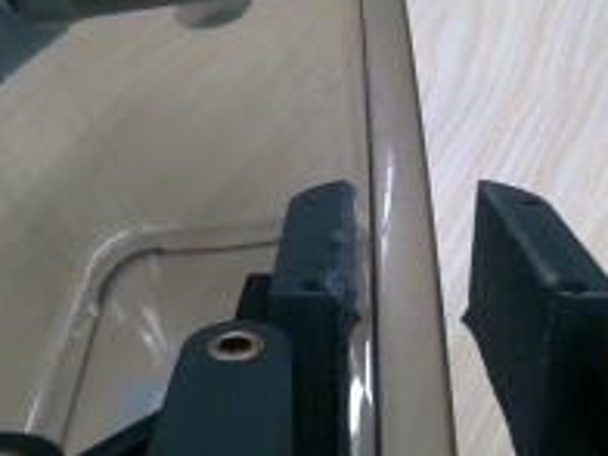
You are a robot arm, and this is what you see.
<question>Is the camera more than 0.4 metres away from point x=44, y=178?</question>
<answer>Nope.</answer>
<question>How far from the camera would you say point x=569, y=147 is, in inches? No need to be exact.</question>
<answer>11</answer>
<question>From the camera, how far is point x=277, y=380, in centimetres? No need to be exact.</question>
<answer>7</answer>
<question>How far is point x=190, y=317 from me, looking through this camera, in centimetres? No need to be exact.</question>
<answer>26</answer>
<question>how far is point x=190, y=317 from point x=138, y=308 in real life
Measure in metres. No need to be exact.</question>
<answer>0.02</answer>
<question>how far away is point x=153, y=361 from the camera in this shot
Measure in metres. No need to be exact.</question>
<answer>0.25</answer>
